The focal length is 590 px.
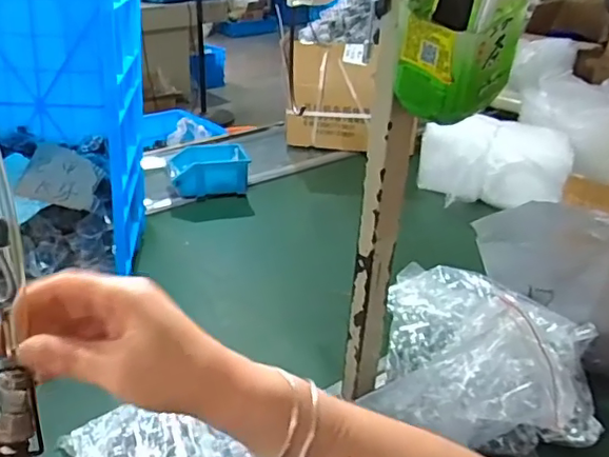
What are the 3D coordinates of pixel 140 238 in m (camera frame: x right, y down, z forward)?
(-0.314, 0.019, 1.098)

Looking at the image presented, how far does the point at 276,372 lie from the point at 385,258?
0.362 metres

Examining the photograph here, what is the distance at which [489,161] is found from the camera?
1.309 m

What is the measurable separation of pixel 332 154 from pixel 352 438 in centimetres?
124.0

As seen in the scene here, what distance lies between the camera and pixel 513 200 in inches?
51.13

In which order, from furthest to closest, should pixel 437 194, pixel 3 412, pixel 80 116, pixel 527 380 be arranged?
1. pixel 437 194
2. pixel 80 116
3. pixel 527 380
4. pixel 3 412

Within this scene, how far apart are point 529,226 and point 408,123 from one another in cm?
35.0

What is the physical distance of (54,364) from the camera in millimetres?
297

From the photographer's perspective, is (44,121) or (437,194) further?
(437,194)

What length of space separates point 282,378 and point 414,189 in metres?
1.155

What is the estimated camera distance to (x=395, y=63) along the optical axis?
1.825 ft

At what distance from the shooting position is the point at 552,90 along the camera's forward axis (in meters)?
1.560

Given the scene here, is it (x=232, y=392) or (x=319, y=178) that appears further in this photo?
(x=319, y=178)

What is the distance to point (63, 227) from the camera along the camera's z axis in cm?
94.2

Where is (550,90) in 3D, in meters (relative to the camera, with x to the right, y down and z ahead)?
(0.616, -0.352, 1.564)

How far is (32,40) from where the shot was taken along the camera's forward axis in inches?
38.38

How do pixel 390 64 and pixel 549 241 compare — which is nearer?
pixel 390 64

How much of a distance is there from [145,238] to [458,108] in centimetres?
76.0

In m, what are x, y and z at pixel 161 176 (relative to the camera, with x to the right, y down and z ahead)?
(-0.340, -0.124, 1.365)

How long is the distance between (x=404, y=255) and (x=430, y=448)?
0.752 meters

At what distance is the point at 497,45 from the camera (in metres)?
0.510

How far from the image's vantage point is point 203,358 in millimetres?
318

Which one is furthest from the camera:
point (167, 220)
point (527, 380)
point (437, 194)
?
point (437, 194)
